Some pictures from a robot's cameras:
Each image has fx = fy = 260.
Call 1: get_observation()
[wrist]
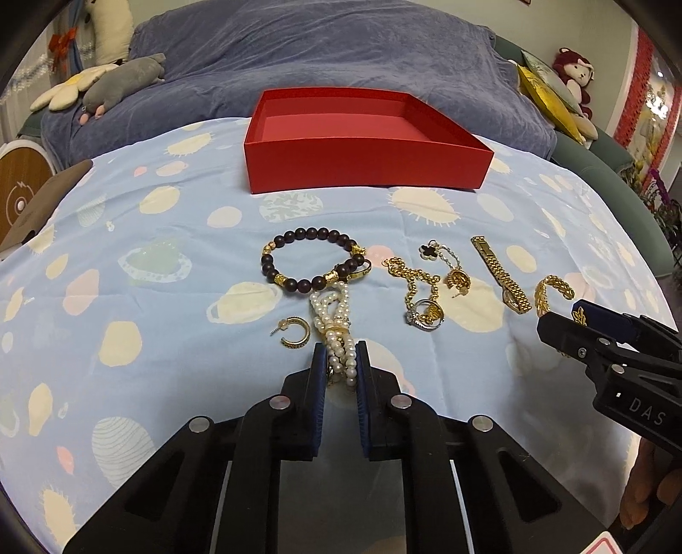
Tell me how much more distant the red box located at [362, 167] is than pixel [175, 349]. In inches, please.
Something like 3 inches.
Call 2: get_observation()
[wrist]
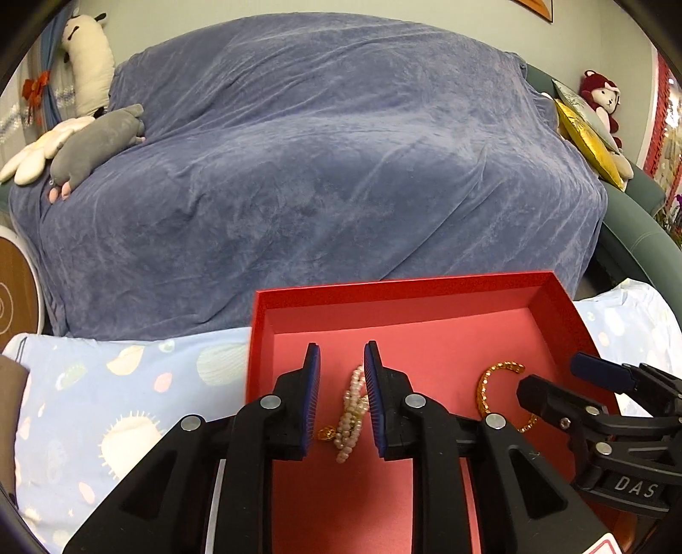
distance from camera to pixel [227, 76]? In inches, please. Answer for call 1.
25 inches.
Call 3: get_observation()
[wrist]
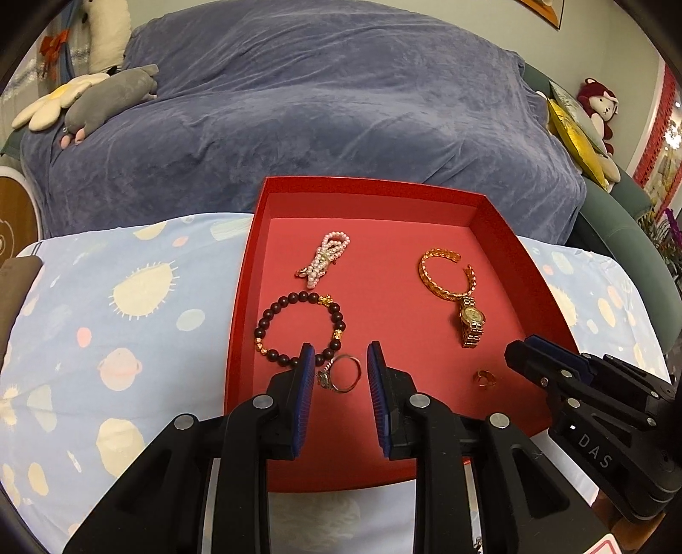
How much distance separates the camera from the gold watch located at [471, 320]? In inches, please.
Approximately 7 inches.
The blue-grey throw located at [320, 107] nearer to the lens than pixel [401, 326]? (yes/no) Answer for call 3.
no
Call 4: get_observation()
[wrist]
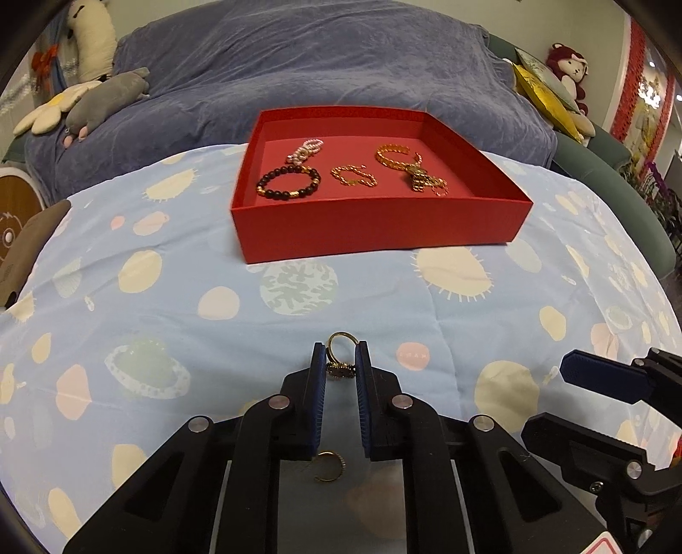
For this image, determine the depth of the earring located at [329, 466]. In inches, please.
4 inches.
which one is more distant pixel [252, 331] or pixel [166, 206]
It would be pixel [166, 206].
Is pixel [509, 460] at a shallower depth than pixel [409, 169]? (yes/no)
yes
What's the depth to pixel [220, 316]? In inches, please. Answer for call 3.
Close to 7 inches.
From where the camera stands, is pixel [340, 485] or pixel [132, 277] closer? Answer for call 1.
That's pixel [340, 485].
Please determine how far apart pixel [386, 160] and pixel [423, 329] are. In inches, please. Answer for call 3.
I get 21 inches.
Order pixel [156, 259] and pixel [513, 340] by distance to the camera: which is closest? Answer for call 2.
Pixel [513, 340].
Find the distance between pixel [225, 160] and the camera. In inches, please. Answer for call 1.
Around 10 inches.
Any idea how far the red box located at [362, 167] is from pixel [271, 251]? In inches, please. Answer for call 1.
4 inches or so.
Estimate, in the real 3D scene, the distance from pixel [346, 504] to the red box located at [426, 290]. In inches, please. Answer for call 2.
They're about 6 inches apart.
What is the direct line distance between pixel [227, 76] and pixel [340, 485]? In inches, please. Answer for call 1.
I'd say 42 inches.
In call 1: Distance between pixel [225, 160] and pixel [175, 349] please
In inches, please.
Roughly 9 inches in a straight line.
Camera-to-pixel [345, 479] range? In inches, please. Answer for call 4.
Estimated at 4 inches.
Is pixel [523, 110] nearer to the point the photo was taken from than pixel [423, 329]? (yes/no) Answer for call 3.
no
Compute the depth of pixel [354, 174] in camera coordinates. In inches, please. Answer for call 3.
About 24 inches from the camera.
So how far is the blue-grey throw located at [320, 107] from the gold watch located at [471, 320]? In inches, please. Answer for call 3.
Close to 25 inches.
